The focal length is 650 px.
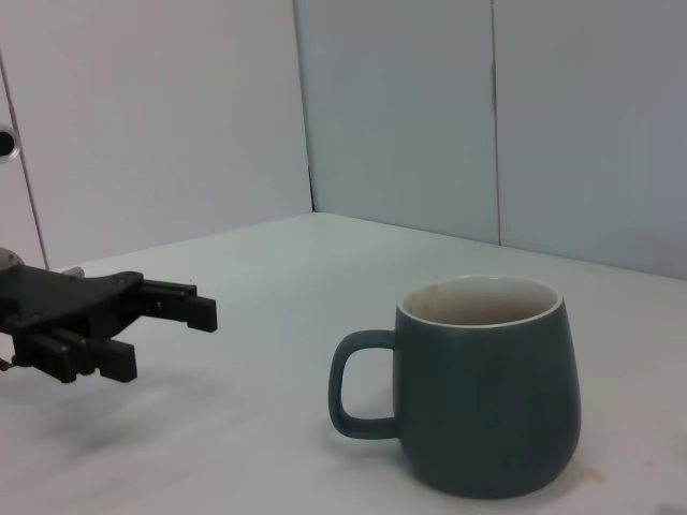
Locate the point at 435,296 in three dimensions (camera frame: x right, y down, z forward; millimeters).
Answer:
(46, 20, 351)

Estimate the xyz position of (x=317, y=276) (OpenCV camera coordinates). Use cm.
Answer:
(-3.7, 1.9, 71.7)

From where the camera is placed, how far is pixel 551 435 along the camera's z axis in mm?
306

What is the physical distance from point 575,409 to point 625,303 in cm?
26.3

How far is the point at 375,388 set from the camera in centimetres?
43.4

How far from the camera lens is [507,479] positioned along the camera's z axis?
1.004 ft

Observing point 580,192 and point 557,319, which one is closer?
point 557,319

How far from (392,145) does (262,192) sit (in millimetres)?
251

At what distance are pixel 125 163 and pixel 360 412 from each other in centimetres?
63.0

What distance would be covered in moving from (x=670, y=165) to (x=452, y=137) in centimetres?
27.2

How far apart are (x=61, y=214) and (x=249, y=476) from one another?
25.03 inches

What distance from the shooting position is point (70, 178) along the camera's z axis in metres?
0.863

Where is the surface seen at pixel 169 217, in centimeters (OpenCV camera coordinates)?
(-26.4, -6.1, 94.9)

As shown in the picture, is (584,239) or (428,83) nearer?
(584,239)

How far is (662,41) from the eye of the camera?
1.798ft

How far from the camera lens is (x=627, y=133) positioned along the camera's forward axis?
0.596 meters

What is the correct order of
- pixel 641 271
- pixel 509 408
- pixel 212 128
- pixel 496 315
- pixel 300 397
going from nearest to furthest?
pixel 509 408, pixel 496 315, pixel 300 397, pixel 641 271, pixel 212 128

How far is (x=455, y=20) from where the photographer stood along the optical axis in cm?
73.2

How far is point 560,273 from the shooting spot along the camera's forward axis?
647 millimetres

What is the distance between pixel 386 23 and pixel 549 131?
0.281 meters

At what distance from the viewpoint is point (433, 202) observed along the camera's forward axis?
845 mm

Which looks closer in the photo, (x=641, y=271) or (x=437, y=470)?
(x=437, y=470)

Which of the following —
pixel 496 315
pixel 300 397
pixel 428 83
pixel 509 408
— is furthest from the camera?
pixel 428 83
